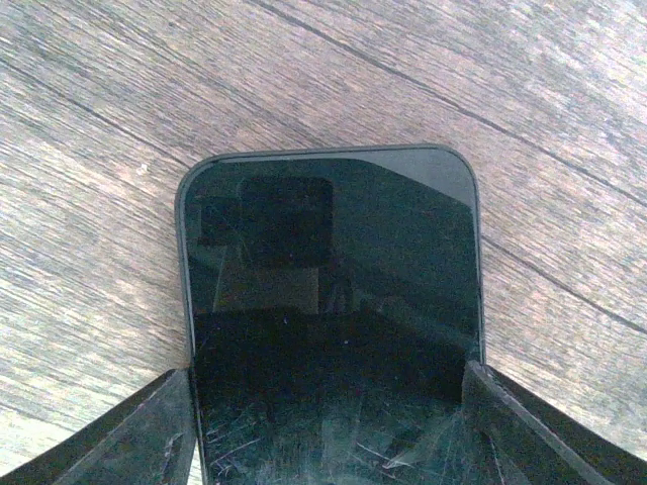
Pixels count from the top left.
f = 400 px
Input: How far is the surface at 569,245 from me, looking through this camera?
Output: 10.9 cm
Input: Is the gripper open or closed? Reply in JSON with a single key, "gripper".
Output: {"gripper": "open"}
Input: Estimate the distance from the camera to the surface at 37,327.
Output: 9.2 cm
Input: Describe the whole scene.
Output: The camera looks down at a greyish-brown wood-grain surface with dark lines running diagonally across it. A shiny black, rounded-corner slab fills the middle and runs off the bottom of the view, with faint reflections and smudges on its face. Two dark gripper fingers reach in from the bottom corners, one on each side of it.
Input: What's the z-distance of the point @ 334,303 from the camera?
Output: 9.1 cm
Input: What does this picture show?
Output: A dark, glossy, flat object with rounded corners sits on a wood-grain surface, with dark gripper fingers at the lower left and lower right.
